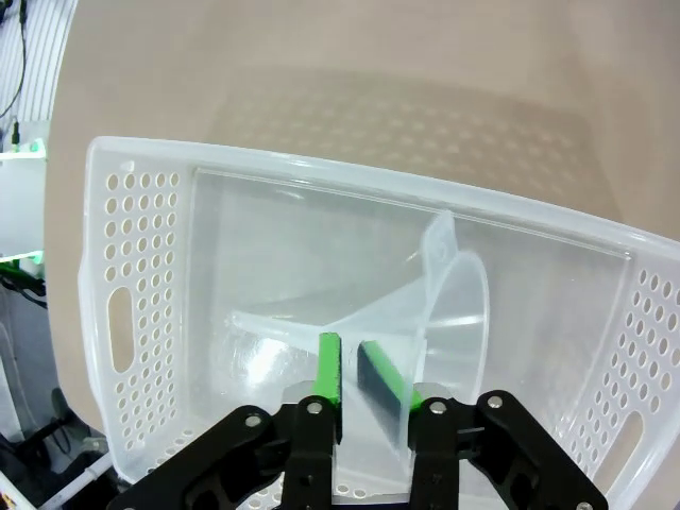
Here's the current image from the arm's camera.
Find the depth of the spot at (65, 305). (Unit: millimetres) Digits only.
281

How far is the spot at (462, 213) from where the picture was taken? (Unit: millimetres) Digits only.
190

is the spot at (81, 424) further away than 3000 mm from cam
No.

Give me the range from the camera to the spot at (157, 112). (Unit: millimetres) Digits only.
222

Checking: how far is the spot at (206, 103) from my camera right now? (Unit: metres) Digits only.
0.213

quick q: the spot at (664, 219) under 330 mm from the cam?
Yes.

